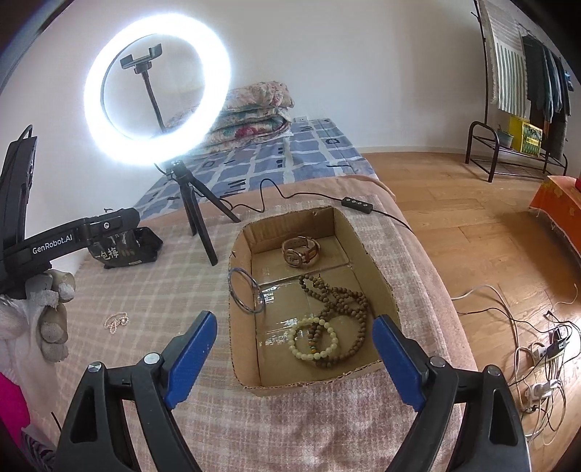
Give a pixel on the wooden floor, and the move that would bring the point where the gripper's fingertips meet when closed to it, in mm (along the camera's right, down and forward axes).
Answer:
(472, 232), offset (806, -123, 628)

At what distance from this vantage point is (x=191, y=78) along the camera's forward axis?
42.40 inches

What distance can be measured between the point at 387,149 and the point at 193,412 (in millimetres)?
1848

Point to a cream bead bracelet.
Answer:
(313, 338)

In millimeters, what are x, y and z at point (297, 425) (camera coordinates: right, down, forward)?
(5, 188, 189)

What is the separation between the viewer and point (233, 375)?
24.3 centimetres

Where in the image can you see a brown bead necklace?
(338, 301)

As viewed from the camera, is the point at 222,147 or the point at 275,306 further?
the point at 222,147

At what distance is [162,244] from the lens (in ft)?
1.61

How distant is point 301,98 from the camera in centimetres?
127.4

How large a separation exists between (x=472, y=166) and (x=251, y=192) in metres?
1.70

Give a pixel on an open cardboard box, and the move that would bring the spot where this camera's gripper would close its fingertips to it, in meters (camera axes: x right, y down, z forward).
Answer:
(378, 276), offset (0.099, -0.008, 0.116)

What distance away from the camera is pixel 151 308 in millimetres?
345

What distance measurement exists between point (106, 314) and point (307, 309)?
42.9 centimetres

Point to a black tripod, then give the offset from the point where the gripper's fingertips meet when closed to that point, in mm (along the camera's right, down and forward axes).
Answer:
[193,214], offset (-186, -107, 255)

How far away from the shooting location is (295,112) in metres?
1.35

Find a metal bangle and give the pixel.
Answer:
[246,291]

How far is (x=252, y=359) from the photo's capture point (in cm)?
23.7

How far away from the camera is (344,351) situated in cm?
23.7

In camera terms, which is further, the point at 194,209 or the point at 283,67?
the point at 283,67

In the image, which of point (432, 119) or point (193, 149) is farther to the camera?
point (432, 119)

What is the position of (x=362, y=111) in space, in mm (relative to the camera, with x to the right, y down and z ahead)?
(508, -1014, 1317)

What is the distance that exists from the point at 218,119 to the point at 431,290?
1147 millimetres
